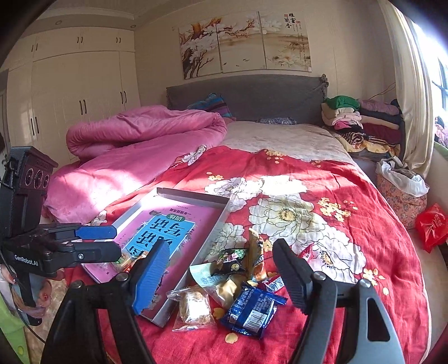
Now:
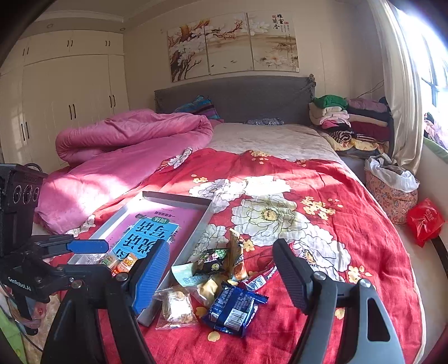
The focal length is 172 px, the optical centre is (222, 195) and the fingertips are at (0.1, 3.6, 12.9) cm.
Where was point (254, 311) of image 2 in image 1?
[273, 312]
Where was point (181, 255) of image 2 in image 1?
[199, 254]
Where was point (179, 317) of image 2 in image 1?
[197, 319]
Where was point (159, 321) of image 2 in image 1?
[176, 323]
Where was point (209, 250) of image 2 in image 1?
[227, 250]
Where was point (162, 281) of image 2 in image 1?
[179, 282]
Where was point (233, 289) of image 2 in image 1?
[253, 290]
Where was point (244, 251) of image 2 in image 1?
[263, 251]
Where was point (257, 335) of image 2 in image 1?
[275, 337]
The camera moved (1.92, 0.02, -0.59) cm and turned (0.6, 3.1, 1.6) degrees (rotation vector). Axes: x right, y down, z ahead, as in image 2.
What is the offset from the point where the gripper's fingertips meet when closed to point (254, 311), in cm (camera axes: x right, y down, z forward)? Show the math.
Same point in image 1: (273, 312)
Lens distortion: too large to triangulate
Depth by eye ~ 19.0 cm
Right of the camera ~ 4.3 cm
Down from the camera ~ 15.5 cm
Offset = (right, down, depth) - fingertips = (4.3, 15.5, 19.0) - (0.1, 3.6, 12.9) = (4.2, 11.9, 6.1) cm
Between the fingers? no
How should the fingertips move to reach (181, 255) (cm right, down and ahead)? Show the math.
Same point in image 1: (199, 254)
Lens distortion: too large to triangulate
Depth by eye ~ 27.1 cm
Right of the camera ~ -6.8 cm
Down from the camera ~ 10.0 cm
Offset = (right, down, depth) - fingertips = (-6.8, 10.0, 27.1) - (0.1, 3.6, 12.9) = (-6.9, 6.4, 14.2) cm
Between the fingers? no
